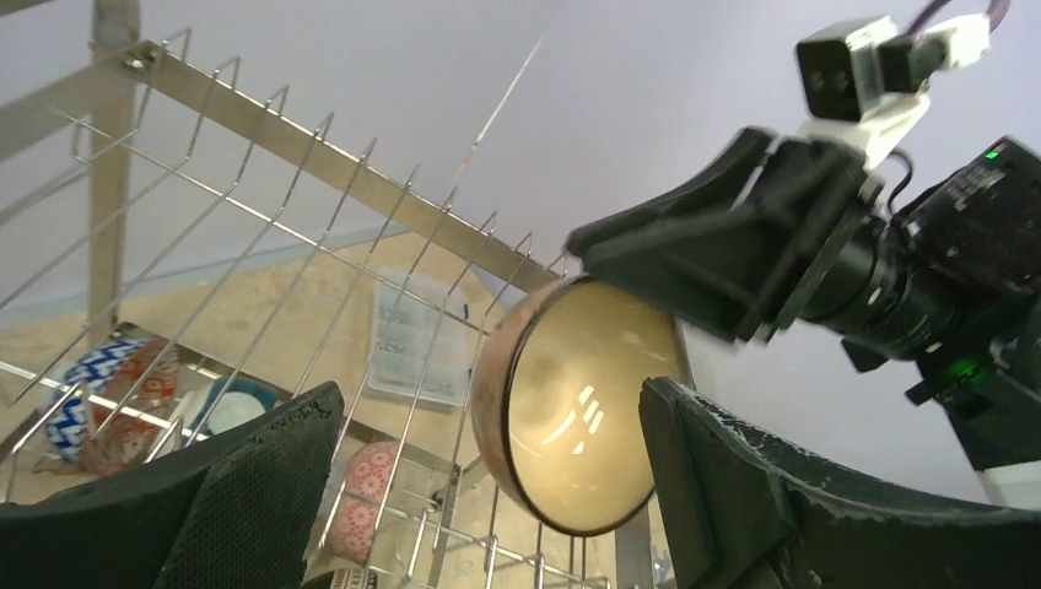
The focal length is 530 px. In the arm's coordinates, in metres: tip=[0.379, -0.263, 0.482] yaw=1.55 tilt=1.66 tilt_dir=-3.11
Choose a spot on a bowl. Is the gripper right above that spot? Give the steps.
Bowl: at (576, 346)
Where the gripper would land: below the picture
Gap right in the picture ≈ 0.072 m
Gap up in the picture ≈ 0.094 m
Picture right, in the arm's axes = (cos(yaw), sin(yaw)) = (cos(1.55), sin(1.55)) = (0.021, 1.000)
Picture up, in the arm's axes = (-sin(yaw), cos(yaw)) = (-1.000, 0.021)
Move = gap right × picture right + gap up × picture up = 0.072 × (0.021, 1.000) + 0.094 × (-1.000, 0.021) = (-0.092, 0.074) m
Target = tip + move = (0.379, -0.263) + (-0.092, 0.074) = (0.287, -0.189) m
Length of the move = √((-0.092)² + 0.074²) = 0.118 m
Lined up (within 0.02 m)? 0.118 ≥ 0.02, so no
